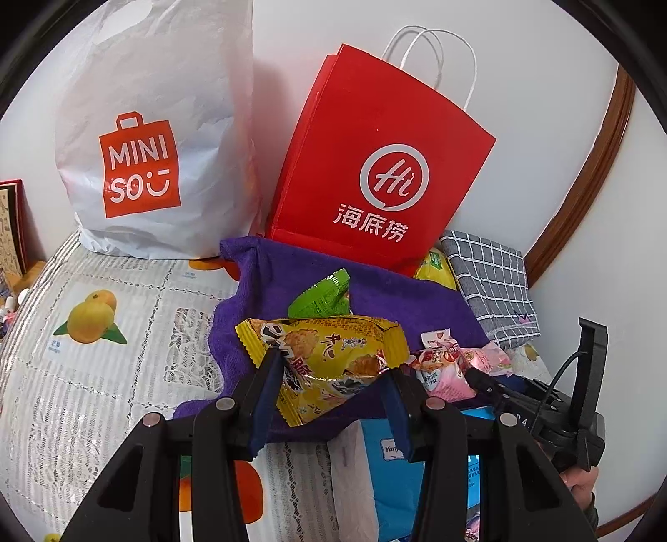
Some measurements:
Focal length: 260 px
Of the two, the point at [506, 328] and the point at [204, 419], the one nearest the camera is the point at [204, 419].
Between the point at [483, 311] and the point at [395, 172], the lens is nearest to the point at [395, 172].
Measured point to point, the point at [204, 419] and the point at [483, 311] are 41.4 centimetres apart.
